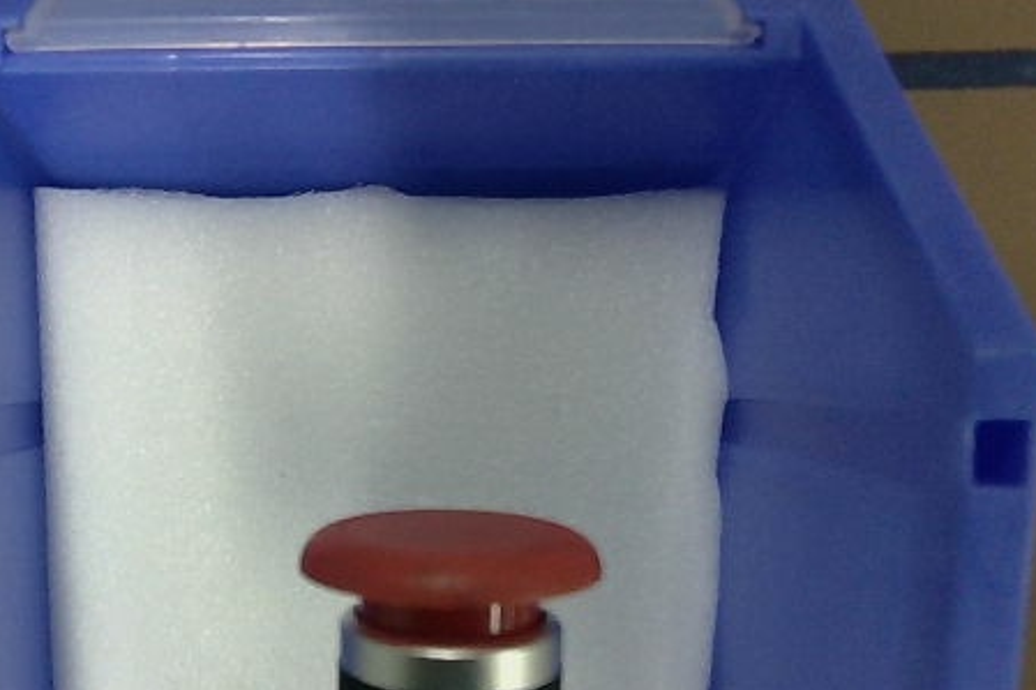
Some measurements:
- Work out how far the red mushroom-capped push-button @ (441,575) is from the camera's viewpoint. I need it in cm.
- Depth: 15.5 cm.
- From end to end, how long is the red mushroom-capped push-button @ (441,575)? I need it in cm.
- That's around 4.4 cm.
